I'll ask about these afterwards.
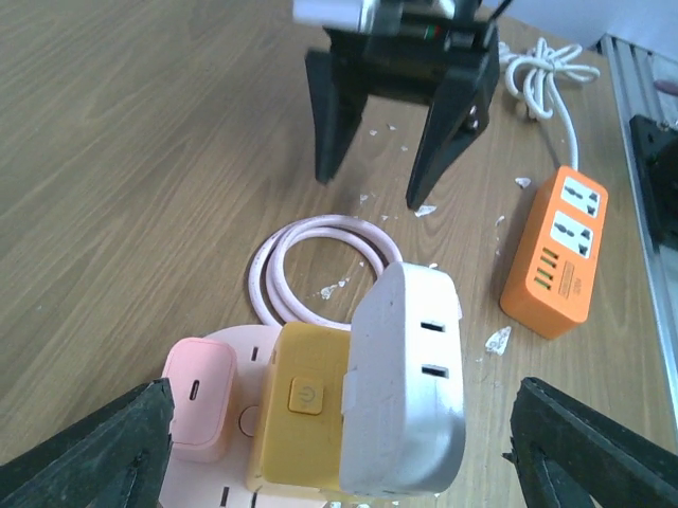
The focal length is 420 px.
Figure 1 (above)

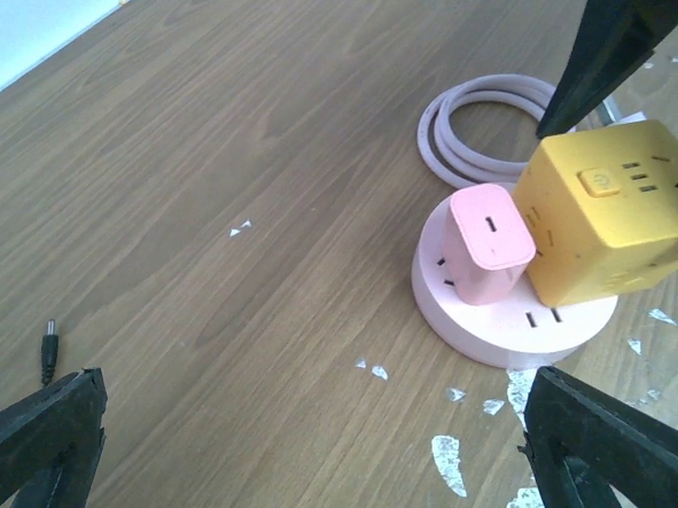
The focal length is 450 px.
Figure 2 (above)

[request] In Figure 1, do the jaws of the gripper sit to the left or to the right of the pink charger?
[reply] right
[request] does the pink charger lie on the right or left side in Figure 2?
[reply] right
